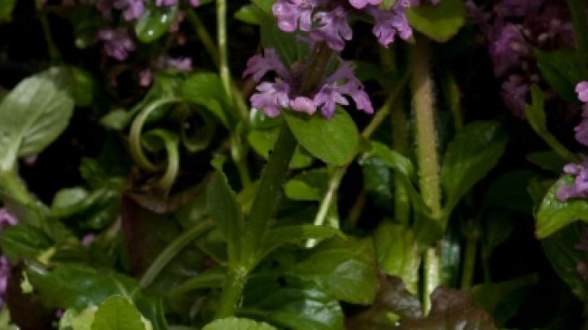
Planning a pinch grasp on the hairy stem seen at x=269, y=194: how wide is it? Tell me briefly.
Around 0.5 cm across.

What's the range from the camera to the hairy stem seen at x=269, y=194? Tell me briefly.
I'd estimate 42.3 cm.

